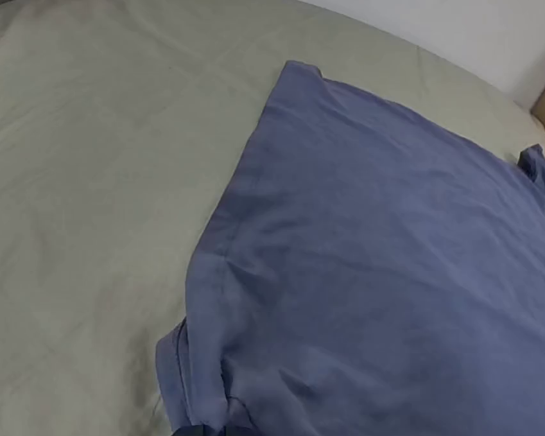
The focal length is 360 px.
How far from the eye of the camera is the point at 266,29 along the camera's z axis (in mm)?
617

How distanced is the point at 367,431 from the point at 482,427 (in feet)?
0.295

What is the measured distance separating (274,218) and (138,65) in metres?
0.270

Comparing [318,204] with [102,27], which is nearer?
[318,204]

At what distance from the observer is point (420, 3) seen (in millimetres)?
937

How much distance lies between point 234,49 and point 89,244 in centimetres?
39.1

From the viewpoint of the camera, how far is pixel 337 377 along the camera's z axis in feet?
0.589

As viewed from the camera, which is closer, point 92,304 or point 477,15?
point 92,304

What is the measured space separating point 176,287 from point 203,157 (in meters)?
0.128

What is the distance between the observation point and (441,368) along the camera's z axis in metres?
0.204

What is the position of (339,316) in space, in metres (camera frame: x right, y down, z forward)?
(0.041, 0.058, 0.210)

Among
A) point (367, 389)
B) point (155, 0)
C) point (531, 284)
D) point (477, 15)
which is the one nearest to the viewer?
point (367, 389)

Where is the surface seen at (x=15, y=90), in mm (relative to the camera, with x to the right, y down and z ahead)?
(-257, -144, 301)

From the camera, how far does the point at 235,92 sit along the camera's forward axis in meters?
0.390

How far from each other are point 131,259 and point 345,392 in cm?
14.2

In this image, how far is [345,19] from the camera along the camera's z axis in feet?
3.002

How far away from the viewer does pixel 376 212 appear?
0.296m

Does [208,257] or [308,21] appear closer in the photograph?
[208,257]

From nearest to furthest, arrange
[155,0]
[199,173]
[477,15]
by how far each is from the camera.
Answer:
[199,173] < [155,0] < [477,15]

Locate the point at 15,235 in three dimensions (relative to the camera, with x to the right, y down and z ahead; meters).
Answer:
(-0.158, 0.006, 0.187)

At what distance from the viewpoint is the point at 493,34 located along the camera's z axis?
0.948 m

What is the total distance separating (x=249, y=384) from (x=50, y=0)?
2.622 feet

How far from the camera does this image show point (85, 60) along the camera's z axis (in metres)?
0.375
